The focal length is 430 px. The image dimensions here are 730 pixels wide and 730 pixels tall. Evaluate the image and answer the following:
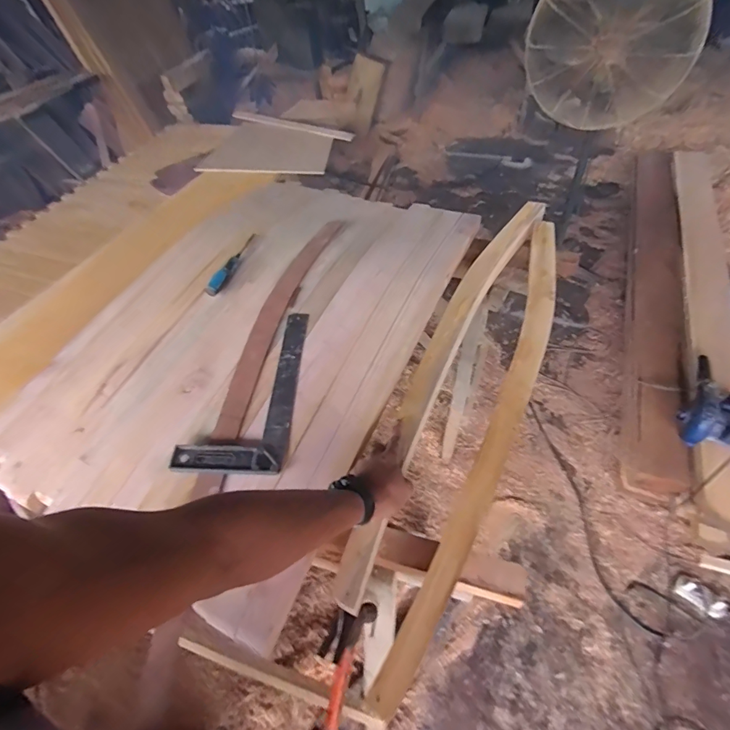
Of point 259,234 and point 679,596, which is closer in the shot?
point 259,234

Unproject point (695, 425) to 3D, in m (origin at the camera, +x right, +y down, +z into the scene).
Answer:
(1.045, 0.192, 1.347)

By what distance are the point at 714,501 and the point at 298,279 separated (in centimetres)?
137.4

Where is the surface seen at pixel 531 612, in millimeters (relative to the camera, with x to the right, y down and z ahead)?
(537, 797, 1375)

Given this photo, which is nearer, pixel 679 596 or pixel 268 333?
pixel 268 333

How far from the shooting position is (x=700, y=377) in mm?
1479

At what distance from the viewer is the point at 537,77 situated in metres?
1.825

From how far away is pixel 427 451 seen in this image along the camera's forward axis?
1.752 m

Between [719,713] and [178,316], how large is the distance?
1.807 meters

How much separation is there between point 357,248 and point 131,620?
0.929m

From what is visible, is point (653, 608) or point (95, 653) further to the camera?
point (653, 608)

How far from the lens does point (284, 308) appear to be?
3.060 ft

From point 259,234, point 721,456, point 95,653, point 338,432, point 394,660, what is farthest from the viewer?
point 721,456

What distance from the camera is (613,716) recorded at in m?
1.190

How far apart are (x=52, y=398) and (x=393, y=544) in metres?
0.746

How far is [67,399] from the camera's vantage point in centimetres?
86.3

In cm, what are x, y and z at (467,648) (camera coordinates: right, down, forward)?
(31.4, 87.3, 131.2)

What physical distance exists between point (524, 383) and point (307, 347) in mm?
422

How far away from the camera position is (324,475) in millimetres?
696

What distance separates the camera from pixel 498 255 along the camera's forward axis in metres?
1.068

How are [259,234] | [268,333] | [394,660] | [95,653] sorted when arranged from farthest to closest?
[259,234], [268,333], [394,660], [95,653]

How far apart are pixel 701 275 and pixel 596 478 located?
1115mm

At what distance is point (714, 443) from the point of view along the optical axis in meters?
1.313
